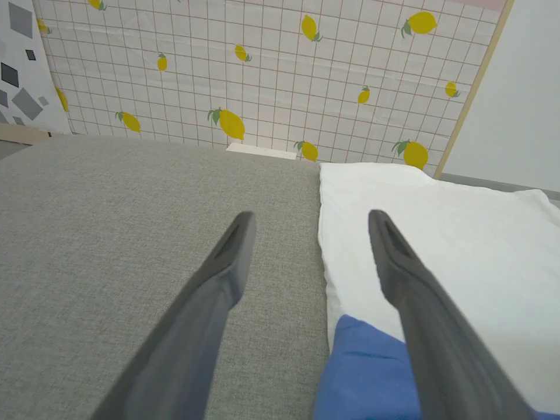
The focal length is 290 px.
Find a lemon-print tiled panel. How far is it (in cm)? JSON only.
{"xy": [278, 75], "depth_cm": 80.7}
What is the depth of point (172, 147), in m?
0.406
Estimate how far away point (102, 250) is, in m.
0.228
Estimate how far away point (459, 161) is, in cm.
104.7
